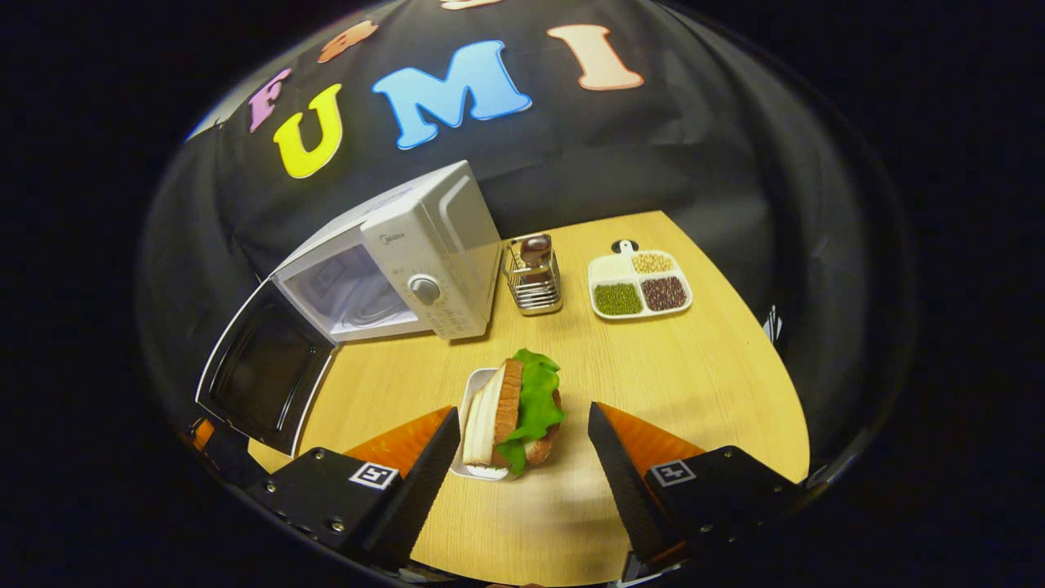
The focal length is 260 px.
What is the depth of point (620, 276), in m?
0.408
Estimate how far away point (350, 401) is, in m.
0.365
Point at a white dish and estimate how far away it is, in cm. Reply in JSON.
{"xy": [477, 472], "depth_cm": 22.4}
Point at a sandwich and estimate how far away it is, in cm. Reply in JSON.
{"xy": [513, 419], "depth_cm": 17.4}
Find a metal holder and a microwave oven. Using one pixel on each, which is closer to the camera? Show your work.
Metal holder: at (539, 295), depth ≈ 39.3 cm
Microwave oven: at (389, 274), depth ≈ 31.3 cm
Depths: 31.3 < 39.3
Answer: microwave oven
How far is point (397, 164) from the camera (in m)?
0.508
